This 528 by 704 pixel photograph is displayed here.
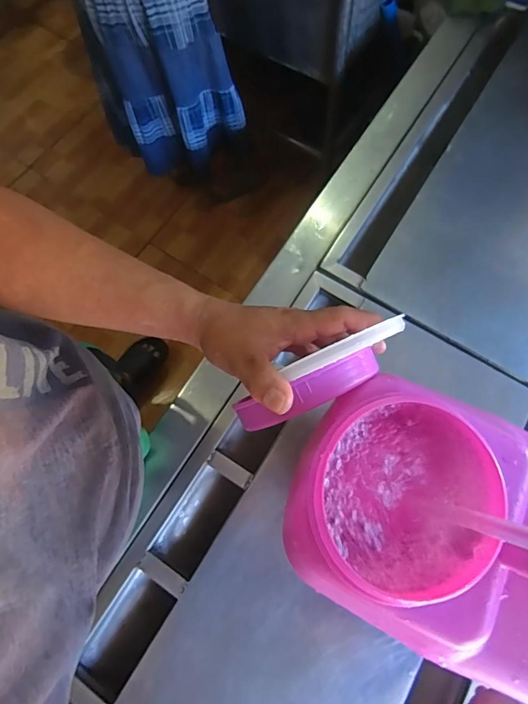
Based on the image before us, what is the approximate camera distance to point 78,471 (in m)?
0.348

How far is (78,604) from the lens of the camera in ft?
1.085

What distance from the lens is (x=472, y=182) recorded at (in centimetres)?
77.3

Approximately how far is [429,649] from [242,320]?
257mm

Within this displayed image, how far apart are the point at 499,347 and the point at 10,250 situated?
27.55 inches

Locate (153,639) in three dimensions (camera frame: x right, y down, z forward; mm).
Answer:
(-151, 399, 614)

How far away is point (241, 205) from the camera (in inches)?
58.11

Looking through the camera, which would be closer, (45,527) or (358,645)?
(45,527)

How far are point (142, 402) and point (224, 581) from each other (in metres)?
0.793

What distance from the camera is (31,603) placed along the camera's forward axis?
26.9 centimetres

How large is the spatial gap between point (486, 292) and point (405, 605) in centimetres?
62.0

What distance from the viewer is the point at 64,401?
1.154 ft

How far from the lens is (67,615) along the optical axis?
0.298 metres

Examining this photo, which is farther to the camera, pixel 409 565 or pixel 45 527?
pixel 45 527

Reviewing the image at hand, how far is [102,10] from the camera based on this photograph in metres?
0.828

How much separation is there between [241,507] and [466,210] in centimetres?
67.6

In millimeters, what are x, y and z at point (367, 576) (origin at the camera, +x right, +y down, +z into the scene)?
(63, 135, 255)

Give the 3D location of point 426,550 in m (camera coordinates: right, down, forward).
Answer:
(0.101, 0.122, 0.257)

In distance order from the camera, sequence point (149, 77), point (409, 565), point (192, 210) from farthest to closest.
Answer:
point (192, 210), point (149, 77), point (409, 565)

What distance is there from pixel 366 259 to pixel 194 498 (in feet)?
1.665

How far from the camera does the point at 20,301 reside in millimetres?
332

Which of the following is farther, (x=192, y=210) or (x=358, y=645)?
(x=192, y=210)

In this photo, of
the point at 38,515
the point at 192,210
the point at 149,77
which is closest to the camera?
the point at 38,515
